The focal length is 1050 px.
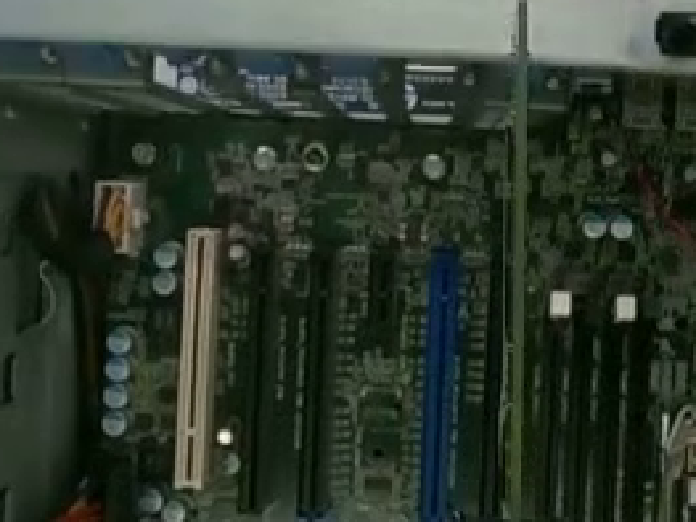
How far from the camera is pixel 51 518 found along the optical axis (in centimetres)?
33.6

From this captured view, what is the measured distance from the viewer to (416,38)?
0.21 meters

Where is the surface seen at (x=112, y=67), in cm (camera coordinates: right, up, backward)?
(-5.6, 4.7, -25.5)

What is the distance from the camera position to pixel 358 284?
0.36m

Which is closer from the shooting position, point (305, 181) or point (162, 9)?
point (162, 9)

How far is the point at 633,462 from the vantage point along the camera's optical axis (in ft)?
1.18

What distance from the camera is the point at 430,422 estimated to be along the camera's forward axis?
0.36 m

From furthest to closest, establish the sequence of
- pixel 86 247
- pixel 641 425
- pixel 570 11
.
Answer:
pixel 641 425 → pixel 86 247 → pixel 570 11

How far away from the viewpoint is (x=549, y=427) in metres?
0.36

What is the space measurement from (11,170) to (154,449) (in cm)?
11.5

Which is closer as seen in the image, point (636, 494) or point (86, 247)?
point (86, 247)

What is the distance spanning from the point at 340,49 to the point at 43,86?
0.312ft

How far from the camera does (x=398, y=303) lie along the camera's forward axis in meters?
0.36

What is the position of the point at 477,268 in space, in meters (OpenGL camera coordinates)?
(0.045, -0.003, -0.360)

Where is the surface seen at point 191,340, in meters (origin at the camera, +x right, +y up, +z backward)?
(-0.051, -0.026, -0.356)

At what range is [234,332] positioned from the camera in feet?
1.21

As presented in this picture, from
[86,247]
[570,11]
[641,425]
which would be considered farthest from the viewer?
[641,425]

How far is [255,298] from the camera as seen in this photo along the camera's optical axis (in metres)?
0.36

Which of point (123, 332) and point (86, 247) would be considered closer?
point (86, 247)

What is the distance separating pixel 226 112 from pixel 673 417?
185 millimetres

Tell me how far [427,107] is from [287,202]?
0.293ft

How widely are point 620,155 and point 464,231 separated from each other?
0.198ft

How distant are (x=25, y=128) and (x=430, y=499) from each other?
176 mm
